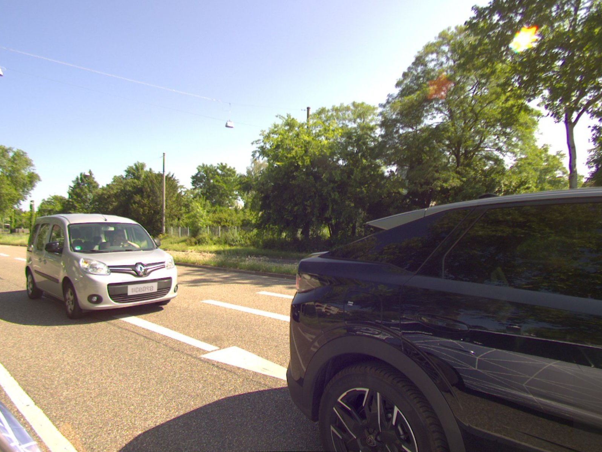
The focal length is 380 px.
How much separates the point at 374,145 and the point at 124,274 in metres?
18.5

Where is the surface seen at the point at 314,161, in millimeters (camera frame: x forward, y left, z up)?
(23519, -852, 3933)

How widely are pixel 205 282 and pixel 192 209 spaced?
33.0m

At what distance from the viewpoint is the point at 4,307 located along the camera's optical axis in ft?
23.5

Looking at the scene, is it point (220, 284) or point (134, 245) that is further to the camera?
point (220, 284)

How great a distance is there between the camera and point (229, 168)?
208 feet

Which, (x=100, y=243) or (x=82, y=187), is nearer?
(x=100, y=243)

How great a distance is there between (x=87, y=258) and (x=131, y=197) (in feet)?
167

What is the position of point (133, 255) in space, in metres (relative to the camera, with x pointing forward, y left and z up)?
(6.54, 2.94, -0.50)

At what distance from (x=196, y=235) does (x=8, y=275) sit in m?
29.3

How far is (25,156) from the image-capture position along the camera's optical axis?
78.5m

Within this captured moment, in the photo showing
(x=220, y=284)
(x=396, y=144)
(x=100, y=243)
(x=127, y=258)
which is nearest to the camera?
(x=127, y=258)

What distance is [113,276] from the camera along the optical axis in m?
6.03

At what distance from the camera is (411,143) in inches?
707

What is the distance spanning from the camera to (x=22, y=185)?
7670 cm

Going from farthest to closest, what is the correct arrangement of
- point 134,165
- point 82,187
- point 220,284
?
1. point 82,187
2. point 134,165
3. point 220,284

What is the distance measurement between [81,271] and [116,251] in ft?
2.75

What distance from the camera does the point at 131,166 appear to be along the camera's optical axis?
56.5m

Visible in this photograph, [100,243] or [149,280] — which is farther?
[100,243]

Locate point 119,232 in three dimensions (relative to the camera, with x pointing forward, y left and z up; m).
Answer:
(8.03, 3.92, -0.13)

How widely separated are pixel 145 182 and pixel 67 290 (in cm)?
5022

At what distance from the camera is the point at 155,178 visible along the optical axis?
1984 inches

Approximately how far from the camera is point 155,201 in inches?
1917
